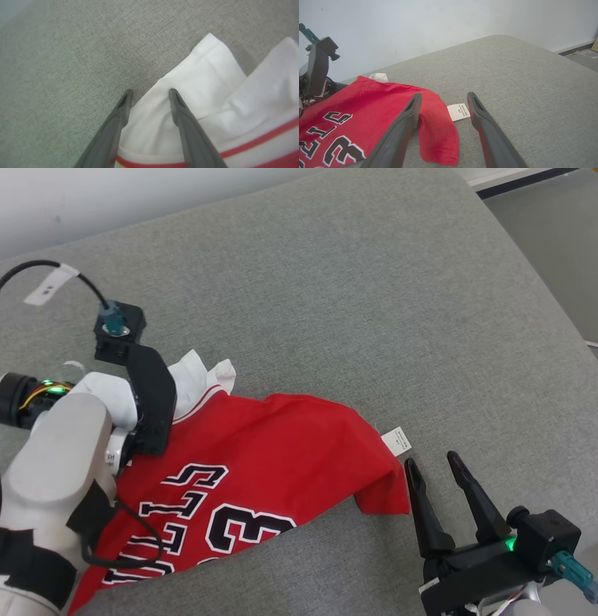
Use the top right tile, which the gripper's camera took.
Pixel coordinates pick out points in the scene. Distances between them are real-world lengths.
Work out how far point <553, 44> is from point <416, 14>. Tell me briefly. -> That's roughly 826 mm.
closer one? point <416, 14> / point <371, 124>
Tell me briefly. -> It looks like point <371, 124> is nearer.
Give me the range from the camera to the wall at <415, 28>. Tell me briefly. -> Close to 523 mm.
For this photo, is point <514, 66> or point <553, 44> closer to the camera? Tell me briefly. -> It's point <514, 66>.
